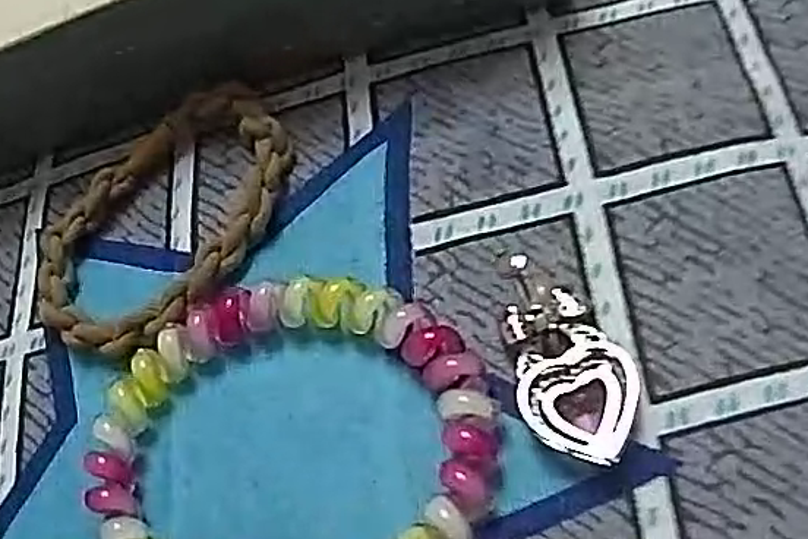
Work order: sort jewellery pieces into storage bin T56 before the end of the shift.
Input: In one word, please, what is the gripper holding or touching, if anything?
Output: Nothing
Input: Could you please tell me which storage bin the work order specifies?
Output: The work order specifies storage bin T56.
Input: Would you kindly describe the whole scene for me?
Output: A brown braided loop, a ring of colourful beads and a shiny heart-shaped piece lie on a patterned surface. The surface shows a light blue star with a dark blue outline over grey squares separated by white lines. A dark area with a pale edge runs along the top left.
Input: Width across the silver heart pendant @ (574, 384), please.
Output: Around 1.8cm.
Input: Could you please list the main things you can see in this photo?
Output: Braided loop, beaded bracelet, heart pendant, patterned surface
